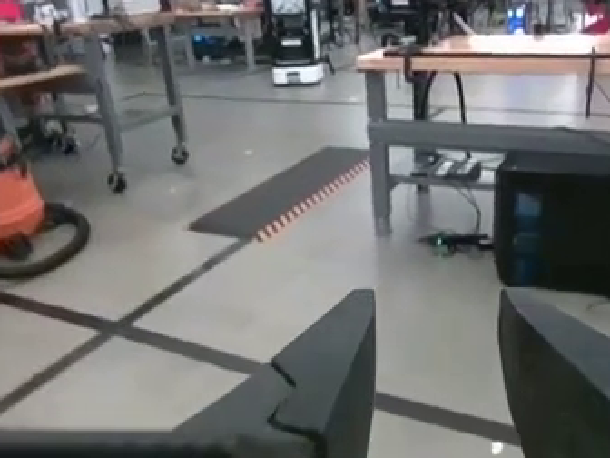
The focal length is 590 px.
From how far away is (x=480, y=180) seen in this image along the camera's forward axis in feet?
8.345

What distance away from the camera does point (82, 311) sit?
239.6 centimetres

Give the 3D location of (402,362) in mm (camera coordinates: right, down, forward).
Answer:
(316, 427, 1866)

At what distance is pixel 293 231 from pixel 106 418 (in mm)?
1308

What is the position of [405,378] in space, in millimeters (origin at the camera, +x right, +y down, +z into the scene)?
(315, 460, 1791)

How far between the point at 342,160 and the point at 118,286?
172.5cm

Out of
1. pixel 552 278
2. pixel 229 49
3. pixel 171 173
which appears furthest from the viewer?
pixel 229 49

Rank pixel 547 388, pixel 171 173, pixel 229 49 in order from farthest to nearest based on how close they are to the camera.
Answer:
pixel 229 49 → pixel 171 173 → pixel 547 388

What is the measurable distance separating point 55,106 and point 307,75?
2.790 metres

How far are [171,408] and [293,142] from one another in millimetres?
2732

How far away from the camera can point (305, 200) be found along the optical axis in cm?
322.6

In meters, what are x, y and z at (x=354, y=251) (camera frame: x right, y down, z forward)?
(0.230, 0.099, 2.602)

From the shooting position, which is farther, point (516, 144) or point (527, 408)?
point (516, 144)

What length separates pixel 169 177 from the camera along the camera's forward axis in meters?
3.799

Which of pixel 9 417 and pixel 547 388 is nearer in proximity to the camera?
pixel 547 388

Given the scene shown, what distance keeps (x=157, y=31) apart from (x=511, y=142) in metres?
2.382

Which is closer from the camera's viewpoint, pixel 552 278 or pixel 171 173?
pixel 552 278

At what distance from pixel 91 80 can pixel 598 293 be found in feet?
9.189

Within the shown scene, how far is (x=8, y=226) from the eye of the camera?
2861 millimetres

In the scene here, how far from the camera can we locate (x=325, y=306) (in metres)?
2.226

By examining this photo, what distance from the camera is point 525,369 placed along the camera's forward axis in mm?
87

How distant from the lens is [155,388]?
6.284 feet

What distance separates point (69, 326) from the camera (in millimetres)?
2309
